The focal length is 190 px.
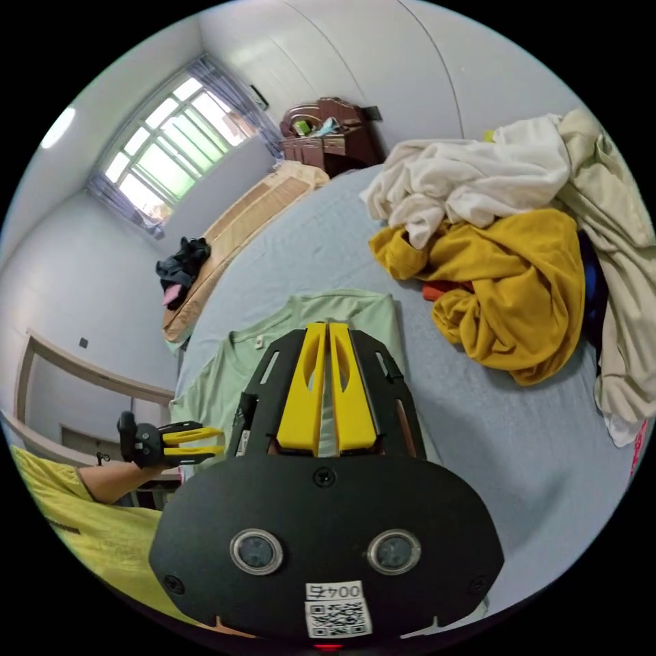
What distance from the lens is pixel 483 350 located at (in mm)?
197

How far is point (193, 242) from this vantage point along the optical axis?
1989 millimetres

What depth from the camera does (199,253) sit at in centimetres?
191.4

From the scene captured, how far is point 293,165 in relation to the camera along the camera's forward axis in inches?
69.97

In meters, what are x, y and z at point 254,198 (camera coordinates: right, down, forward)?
(-0.980, -1.781, 2.040)

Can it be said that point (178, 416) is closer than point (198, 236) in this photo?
Yes

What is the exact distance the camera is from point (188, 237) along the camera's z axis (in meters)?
2.680

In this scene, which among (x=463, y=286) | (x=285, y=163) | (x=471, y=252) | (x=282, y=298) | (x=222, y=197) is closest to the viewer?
(x=471, y=252)

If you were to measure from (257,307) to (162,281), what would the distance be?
7.501ft

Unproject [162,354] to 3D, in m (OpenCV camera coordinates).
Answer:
(-2.483, 0.294, 2.204)

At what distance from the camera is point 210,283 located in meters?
1.710

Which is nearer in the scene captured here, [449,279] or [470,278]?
[470,278]

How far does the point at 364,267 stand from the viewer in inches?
16.44

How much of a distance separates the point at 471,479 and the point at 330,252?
56.8 centimetres

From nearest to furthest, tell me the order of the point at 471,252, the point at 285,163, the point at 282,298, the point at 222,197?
1. the point at 471,252
2. the point at 282,298
3. the point at 285,163
4. the point at 222,197

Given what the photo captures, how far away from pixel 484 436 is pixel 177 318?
8.198 ft

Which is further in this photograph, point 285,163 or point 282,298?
point 285,163

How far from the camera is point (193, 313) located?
1.803m

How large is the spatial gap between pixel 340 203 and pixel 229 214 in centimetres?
262.1

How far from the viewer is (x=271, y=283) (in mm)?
550

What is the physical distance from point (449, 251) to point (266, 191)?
2.552 m

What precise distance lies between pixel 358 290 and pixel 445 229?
8.20 inches

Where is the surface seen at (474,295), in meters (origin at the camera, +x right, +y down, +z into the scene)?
(0.199, -0.053, 0.216)
